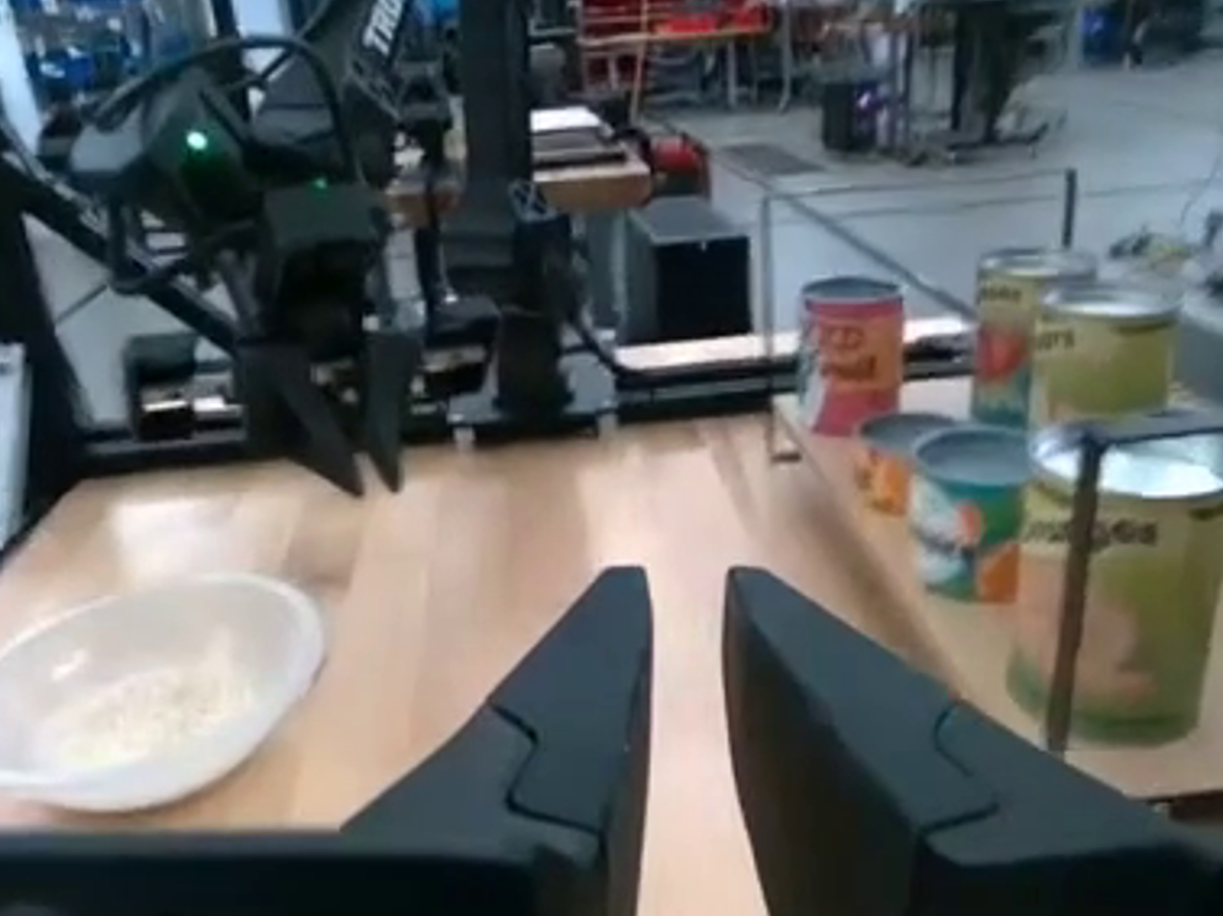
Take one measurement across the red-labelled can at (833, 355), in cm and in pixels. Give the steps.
Physical size ~ 6.0 cm
Edges: (797, 353), (900, 359)
Apparent size = sqrt((900 - 797)**2 + (359 - 353)**2) = 103 px
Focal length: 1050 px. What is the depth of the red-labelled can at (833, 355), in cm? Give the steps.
Depth = focal length * physical size / apparent size = 1050 * 6.0 / 103 = 61.2 cm
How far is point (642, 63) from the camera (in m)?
4.932
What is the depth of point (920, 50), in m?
4.909
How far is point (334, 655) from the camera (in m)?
0.543
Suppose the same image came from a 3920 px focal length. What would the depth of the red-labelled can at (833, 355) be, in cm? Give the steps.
Depth = focal length * physical size / apparent size = 3920 * 6.0 / 103 = 228.3 cm
